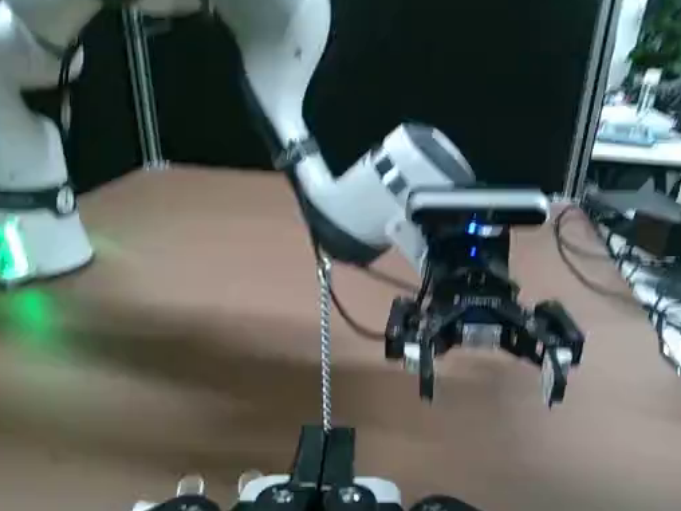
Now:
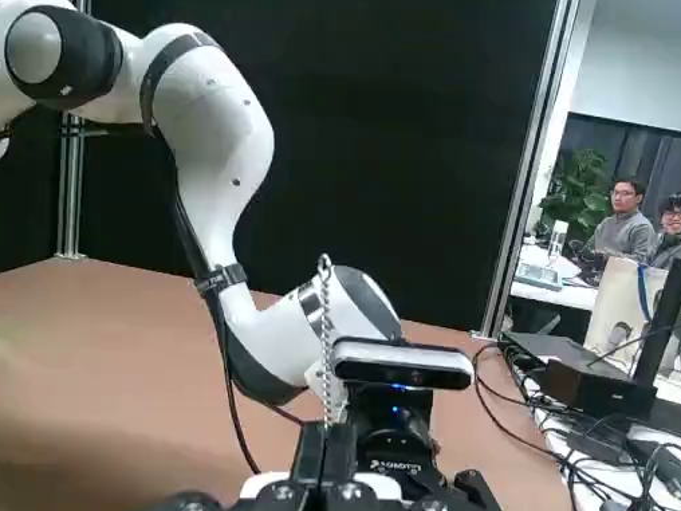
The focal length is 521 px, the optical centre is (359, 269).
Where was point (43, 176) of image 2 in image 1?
[118, 89]
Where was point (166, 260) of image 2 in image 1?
[244, 156]
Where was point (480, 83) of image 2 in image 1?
out of view
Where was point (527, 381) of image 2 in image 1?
[613, 238]
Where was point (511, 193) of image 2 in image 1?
[590, 40]
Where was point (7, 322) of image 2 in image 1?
[116, 227]
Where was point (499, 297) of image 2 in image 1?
[581, 153]
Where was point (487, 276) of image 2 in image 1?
[567, 135]
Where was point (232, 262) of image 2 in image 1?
[305, 135]
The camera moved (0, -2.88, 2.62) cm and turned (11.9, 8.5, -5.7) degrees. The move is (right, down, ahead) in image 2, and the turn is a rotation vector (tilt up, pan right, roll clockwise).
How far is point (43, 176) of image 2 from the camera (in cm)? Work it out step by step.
In image 1: (118, 89)
Lens distortion: small
With the camera's turn undone = (118, 89) rotated by (-11.9, -8.5, 5.7) degrees = (48, 167)
Disparity in y = 167 - 176 = -9 px, too small to triangulate
Depth: about 134.1 cm
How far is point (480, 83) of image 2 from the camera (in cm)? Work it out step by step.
In image 1: out of view, so can't triangulate
Depth: about 127.9 cm
